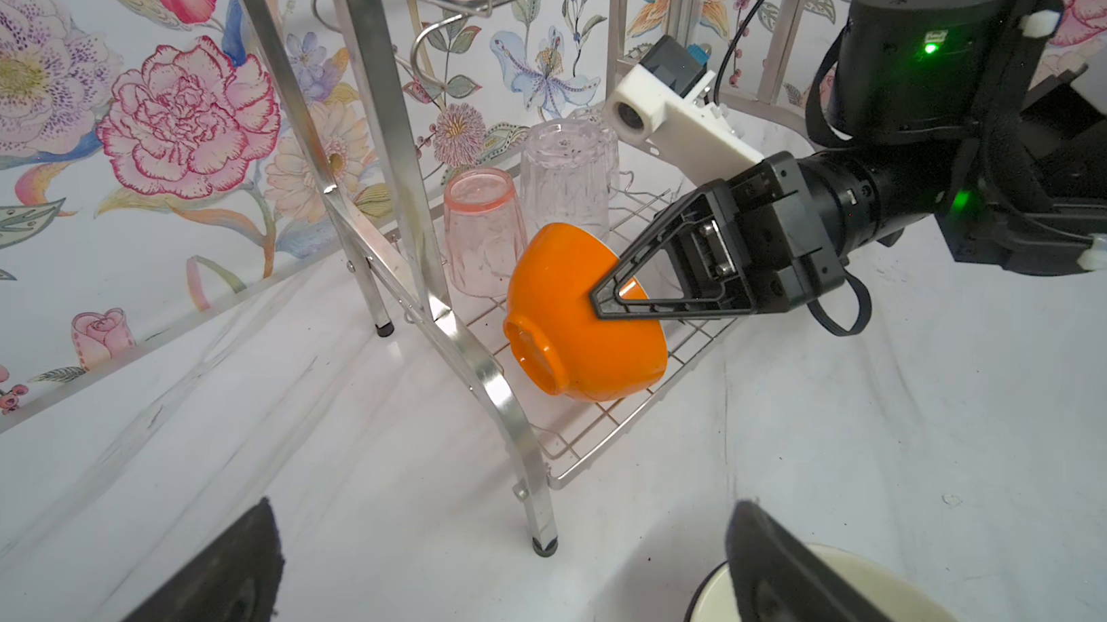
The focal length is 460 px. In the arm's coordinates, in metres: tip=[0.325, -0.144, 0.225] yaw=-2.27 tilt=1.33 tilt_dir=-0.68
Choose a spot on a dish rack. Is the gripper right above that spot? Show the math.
Dish rack: at (399, 157)
Spot straight below the gripper: below the image
Offset right in the image ≈ -0.037 m
Offset up in the image ≈ 0.125 m
Image right, in the arm's axes = (cos(yaw), sin(yaw)) = (cos(-2.27), sin(-2.27)) = (-0.644, -0.765)
Image up, in the arm's axes = (-sin(yaw), cos(yaw)) = (0.765, -0.644)
Move = offset right × image right + offset up × image up = -0.037 × (-0.644, -0.765) + 0.125 × (0.765, -0.644) = (0.119, -0.052) m
New position = tip + move = (0.325, -0.144) + (0.119, -0.052) = (0.444, -0.196) m
Distance to move = √(0.119² + (-0.052)²) = 0.130 m
Lined up (within 0.02 m)? 0.130 ≥ 0.02, so no
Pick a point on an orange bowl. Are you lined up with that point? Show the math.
Orange bowl: at (553, 311)
Spot straight below the gripper: below the image
Offset right in the image ≈ 0.022 m
Offset up in the image ≈ 0.144 m
Image right, in the arm's axes = (cos(yaw), sin(yaw)) = (cos(-2.27), sin(-2.27)) = (-0.644, -0.765)
Image up, in the arm's axes = (-sin(yaw), cos(yaw)) = (0.765, -0.644)
Move = offset right × image right + offset up × image up = 0.022 × (-0.644, -0.765) + 0.144 × (0.765, -0.644) = (0.096, -0.110) m
New position = tip + move = (0.325, -0.144) + (0.096, -0.110) = (0.421, -0.254) m
Distance to move = √(0.096² + (-0.110)²) = 0.146 m
Lined up (within 0.02 m)? 0.146 ≥ 0.02, so no
